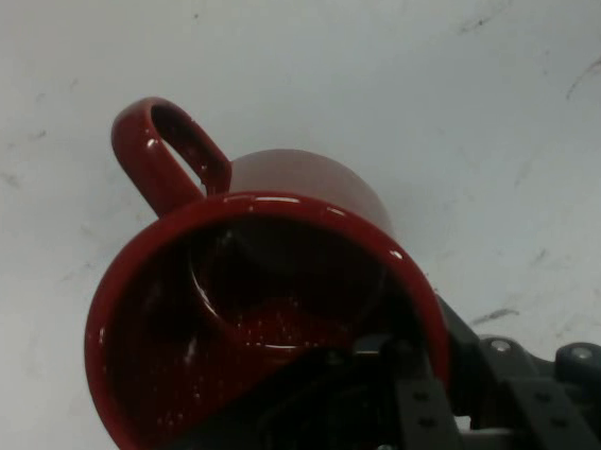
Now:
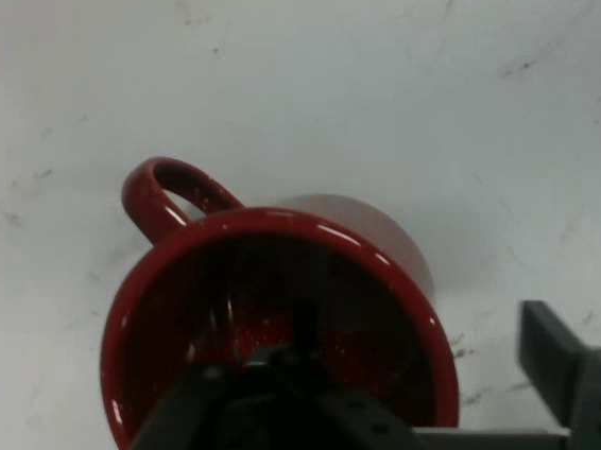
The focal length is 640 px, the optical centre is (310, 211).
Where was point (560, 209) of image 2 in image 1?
[514, 156]
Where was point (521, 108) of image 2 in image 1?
[477, 63]
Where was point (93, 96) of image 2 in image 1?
[84, 61]
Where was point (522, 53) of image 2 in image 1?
[477, 12]
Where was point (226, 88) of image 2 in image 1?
[207, 51]
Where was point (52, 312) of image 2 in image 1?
[49, 266]
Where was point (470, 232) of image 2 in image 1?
[433, 180]
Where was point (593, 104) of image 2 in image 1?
[541, 57]
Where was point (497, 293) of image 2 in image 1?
[459, 235]
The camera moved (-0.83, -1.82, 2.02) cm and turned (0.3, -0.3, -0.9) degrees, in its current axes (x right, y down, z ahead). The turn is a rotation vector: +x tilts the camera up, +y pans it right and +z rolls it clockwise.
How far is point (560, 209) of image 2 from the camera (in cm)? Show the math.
In image 1: (514, 156)
Lens distortion: small
Corrected for the turn = (514, 156) rotated by (-0.3, 0.3, 0.9) degrees = (518, 163)
Disparity in y = 163 - 209 = -46 px
Pixels from centre = 163 - 211 = -48 px
Depth = (focal length · move down - pixels from centre · move ahead) / disparity = (640 · (-1.82) - (-48) · 2.02) / (-46) = (-1164.8 - (-96.96)) / (-46) = -1067.84 / (-46) = 23.2 cm
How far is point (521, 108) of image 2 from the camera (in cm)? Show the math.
In image 1: (477, 63)
Lens distortion: small
Corrected for the turn = (477, 63) rotated by (-0.3, 0.3, 0.9) degrees = (483, 69)
Disparity in y = 69 - 108 = -39 px
Pixels from centre = 69 - 211 = -142 px
Depth = (focal length · move down - pixels from centre · move ahead) / disparity = (640 · (-1.82) - (-142) · 2.02) / (-39) = (-1164.8 - (-286.84)) / (-39) = -877.96 / (-39) = 22.5 cm
